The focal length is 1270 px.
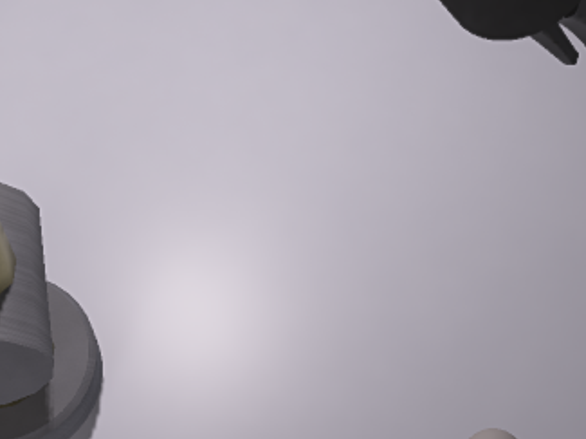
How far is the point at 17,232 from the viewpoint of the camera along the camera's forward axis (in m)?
0.714

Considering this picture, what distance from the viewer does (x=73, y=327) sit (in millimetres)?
806

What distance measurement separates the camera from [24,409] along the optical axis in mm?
780

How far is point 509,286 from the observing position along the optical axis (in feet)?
2.805

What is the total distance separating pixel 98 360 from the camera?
80.9cm

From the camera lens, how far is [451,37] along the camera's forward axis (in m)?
0.959

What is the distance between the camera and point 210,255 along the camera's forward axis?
87.0 centimetres

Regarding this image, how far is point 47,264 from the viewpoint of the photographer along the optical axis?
86.9 cm
